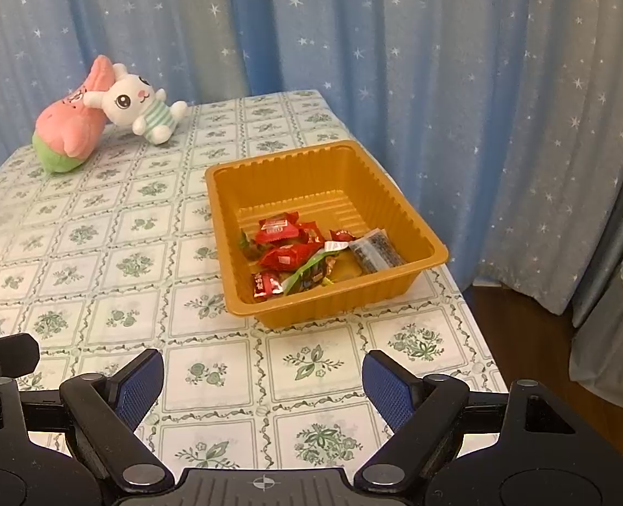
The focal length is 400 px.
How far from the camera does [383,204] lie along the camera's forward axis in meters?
0.49

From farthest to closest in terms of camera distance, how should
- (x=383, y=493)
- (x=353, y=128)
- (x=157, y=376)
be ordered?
(x=353, y=128) → (x=157, y=376) → (x=383, y=493)

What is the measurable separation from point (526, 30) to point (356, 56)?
463mm

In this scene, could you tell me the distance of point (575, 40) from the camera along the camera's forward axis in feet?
2.67

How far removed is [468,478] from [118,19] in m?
1.12

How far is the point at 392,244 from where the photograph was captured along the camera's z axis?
1.528 feet

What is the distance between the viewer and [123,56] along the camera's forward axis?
2.966ft

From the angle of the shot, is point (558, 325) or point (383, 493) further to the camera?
point (558, 325)

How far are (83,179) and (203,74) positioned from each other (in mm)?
411

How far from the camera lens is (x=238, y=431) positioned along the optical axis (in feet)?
1.07

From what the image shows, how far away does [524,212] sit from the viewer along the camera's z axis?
1211mm

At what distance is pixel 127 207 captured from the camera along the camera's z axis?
23.18 inches

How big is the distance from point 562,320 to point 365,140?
987mm

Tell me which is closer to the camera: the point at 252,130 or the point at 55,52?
the point at 252,130

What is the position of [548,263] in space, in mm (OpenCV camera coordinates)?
(830, 34, 1257)

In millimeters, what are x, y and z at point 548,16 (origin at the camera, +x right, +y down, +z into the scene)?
(627, -596, 793)

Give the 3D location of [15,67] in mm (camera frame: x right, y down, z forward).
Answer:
(-865, -571, 895)

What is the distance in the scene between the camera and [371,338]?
0.40 meters

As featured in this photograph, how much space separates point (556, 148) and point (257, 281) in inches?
41.07

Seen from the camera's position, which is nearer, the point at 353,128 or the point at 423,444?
the point at 423,444

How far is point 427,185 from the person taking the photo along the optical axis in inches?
44.02

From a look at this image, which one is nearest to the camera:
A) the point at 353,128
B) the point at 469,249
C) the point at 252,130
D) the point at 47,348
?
the point at 47,348

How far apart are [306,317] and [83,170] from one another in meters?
0.57
